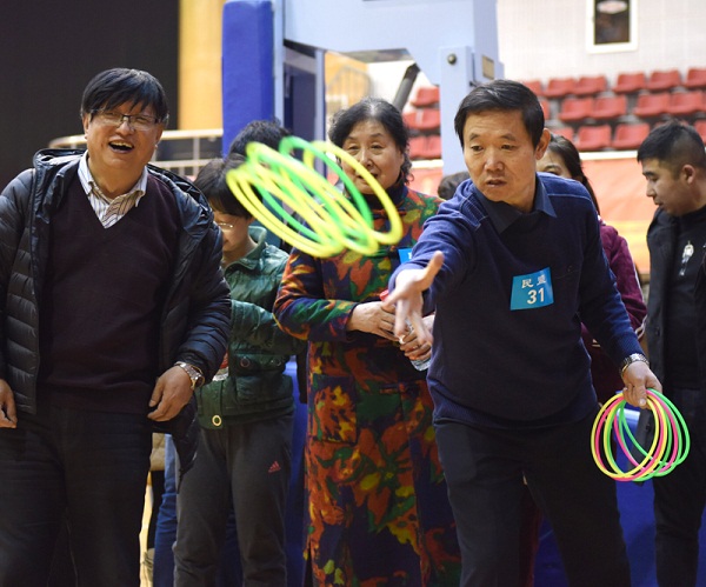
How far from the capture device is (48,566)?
263 centimetres

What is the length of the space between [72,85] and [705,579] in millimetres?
10508

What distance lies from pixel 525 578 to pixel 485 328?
929 millimetres

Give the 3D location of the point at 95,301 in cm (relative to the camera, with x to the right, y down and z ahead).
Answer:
(-68, 2, 264)

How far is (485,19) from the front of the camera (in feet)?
17.3

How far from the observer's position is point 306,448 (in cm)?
329

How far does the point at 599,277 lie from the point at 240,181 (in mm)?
1162

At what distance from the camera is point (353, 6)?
5.39 meters

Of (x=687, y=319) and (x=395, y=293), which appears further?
(x=687, y=319)

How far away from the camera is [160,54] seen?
12.0 m

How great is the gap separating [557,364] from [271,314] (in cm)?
110

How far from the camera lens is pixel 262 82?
17.6 feet

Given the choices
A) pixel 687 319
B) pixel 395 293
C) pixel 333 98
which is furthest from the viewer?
pixel 333 98

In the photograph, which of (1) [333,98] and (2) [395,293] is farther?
(1) [333,98]

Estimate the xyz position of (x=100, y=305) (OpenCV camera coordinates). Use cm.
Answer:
(-67, 3, 264)

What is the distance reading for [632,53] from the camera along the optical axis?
14.2m

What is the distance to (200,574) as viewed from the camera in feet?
11.3

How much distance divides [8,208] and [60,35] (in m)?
10.4

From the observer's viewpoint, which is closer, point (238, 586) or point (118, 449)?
point (118, 449)

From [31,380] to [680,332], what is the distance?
2.23m

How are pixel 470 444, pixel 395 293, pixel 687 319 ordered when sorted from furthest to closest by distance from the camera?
pixel 687 319 > pixel 470 444 > pixel 395 293

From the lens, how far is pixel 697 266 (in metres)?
3.50

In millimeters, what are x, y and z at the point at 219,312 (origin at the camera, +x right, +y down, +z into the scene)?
(-392, 55, 2914)
